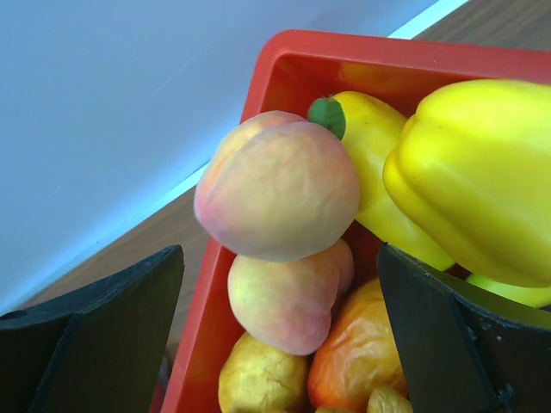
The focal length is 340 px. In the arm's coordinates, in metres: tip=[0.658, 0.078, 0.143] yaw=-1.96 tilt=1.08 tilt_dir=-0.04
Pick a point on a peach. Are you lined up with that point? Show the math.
Peach: at (281, 301)
Spot straight below the gripper: (286, 252)
Gap right in the picture ~ -0.018 m
Gap up in the picture ~ -0.027 m
Picture right, in the arm's axes = (cos(yaw), sin(yaw)) = (cos(-1.96), sin(-1.96)) = (-0.379, -0.925)
Picture up, in the arm's axes = (-sin(yaw), cos(yaw)) = (0.925, -0.379)
Move = gap right * picture right + gap up * picture up = -0.018 * (-0.379, -0.925) + (-0.027) * (0.925, -0.379) = (-0.018, 0.027) m
New position = tip + move = (0.658, 0.078) + (-0.018, 0.027) = (0.640, 0.105) m
Length of the move = sqrt((-0.018)**2 + 0.027**2) = 0.032 m
Lined up (within 0.02 m)? 0.032 >= 0.02, so no
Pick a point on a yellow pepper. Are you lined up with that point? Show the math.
Yellow pepper: at (467, 171)
Spot straight below the gripper: (286, 252)
Gap right in the picture ~ 0.074 m
Gap up in the picture ~ 0.029 m
Picture right, in the arm's axes = (cos(yaw), sin(yaw)) = (cos(-1.96), sin(-1.96)) = (-0.379, -0.925)
Picture up, in the arm's axes = (-sin(yaw), cos(yaw)) = (0.925, -0.379)
Move = gap right * picture right + gap up * picture up = 0.074 * (-0.379, -0.925) + 0.029 * (0.925, -0.379) = (-0.001, -0.079) m
New position = tip + move = (0.658, 0.078) + (-0.001, -0.079) = (0.657, -0.001) m
Length of the move = sqrt((-0.001)**2 + (-0.079)**2) = 0.079 m
Lined up (within 0.02 m)? 0.079 >= 0.02, so no
